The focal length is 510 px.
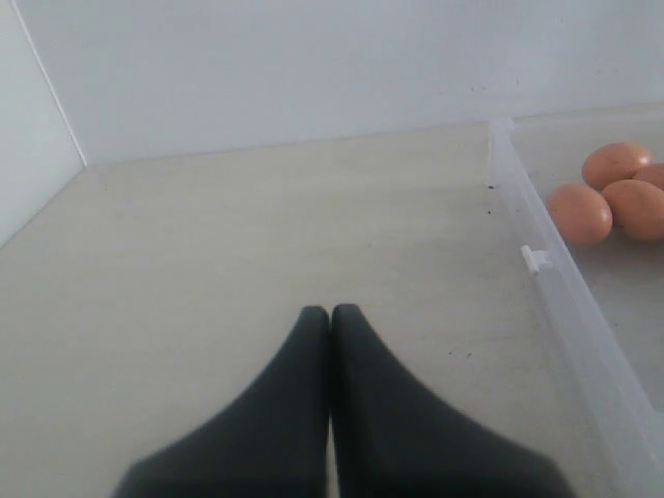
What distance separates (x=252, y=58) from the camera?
492mm

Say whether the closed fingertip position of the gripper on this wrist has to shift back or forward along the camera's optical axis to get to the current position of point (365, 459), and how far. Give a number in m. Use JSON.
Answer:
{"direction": "back", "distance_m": 0.062}

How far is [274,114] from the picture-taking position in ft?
1.719

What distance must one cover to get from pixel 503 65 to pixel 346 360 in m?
0.464

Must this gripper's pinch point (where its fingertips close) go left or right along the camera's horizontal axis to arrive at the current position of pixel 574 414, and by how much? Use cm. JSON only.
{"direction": "right", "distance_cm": 11.0}

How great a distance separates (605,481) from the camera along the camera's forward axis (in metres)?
0.210

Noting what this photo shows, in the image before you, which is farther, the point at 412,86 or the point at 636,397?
the point at 412,86

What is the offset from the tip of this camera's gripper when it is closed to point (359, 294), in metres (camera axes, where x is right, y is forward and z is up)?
(0.017, 0.205, -0.012)

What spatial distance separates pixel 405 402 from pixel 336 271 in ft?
0.897

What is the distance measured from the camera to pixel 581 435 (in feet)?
0.745

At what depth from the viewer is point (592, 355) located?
0.238 metres

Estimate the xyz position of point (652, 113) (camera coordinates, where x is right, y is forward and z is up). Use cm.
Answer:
(27.0, 43.3, 9.4)

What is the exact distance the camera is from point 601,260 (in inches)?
12.60

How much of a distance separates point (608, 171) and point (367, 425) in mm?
344

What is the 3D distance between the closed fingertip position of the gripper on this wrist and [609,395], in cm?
16.2

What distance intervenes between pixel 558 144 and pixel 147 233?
0.337 meters

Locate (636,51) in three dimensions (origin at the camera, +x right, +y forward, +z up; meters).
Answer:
(0.282, 0.475, 0.161)

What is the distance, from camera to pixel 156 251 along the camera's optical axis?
1.319 ft

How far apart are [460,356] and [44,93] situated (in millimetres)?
469

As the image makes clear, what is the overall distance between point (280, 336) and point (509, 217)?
7.49 inches

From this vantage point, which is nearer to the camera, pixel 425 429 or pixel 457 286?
pixel 425 429

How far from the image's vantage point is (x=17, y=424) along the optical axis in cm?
27.4

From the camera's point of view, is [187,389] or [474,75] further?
[474,75]

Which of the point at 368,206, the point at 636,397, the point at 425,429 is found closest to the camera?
the point at 425,429

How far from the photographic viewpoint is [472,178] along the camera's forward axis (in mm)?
429

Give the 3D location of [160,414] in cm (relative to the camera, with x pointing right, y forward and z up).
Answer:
(-8.8, 26.6, -9.7)

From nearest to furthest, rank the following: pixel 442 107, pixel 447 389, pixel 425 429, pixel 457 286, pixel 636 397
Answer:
pixel 425 429 → pixel 636 397 → pixel 447 389 → pixel 457 286 → pixel 442 107
